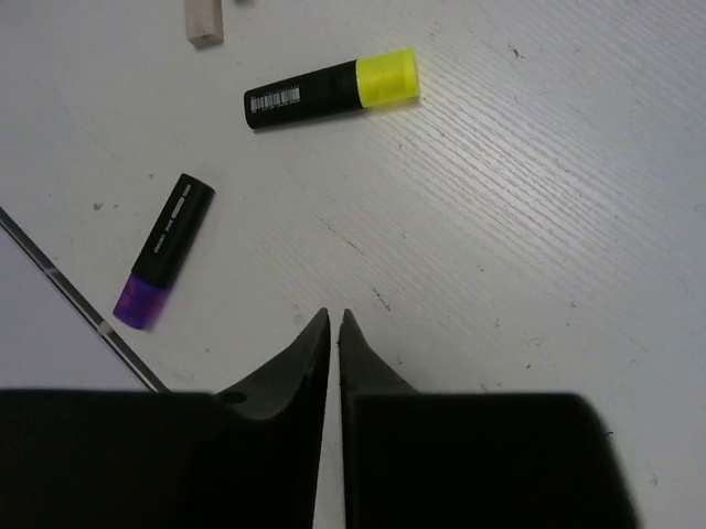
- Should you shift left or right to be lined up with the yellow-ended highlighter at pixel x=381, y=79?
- Right
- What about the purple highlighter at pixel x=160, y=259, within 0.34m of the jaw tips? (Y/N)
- Y
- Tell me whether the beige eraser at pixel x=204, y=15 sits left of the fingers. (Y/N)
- Y
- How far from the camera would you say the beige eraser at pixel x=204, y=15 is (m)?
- 0.267m
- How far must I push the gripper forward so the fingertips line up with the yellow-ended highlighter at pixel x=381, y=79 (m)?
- 0.147m
